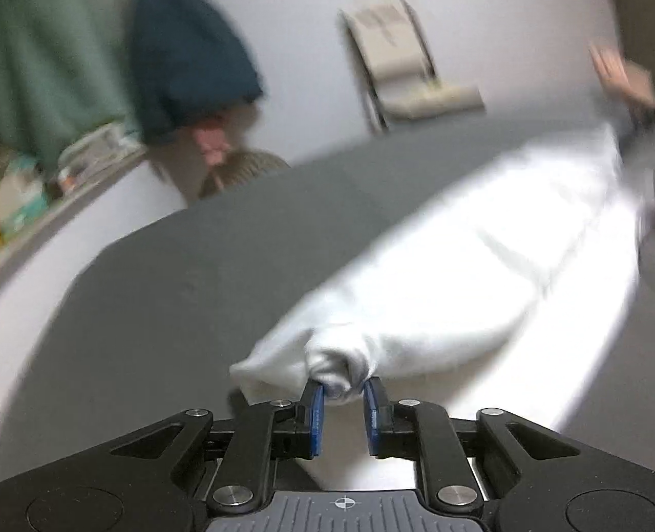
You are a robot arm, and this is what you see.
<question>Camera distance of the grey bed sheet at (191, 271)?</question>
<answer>approx. 53.9 cm</answer>
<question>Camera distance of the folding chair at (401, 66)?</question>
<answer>approx. 177.0 cm</answer>
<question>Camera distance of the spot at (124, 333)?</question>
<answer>approx. 44.8 cm</answer>
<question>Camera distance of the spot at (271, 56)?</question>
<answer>approx. 166.7 cm</answer>
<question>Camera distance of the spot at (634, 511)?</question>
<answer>approx. 4.1 cm</answer>
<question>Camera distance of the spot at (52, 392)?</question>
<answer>approx. 38.3 cm</answer>
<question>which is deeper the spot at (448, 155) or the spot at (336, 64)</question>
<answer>the spot at (336, 64)</answer>
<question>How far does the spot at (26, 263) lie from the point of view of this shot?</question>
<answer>approx. 56.3 cm</answer>
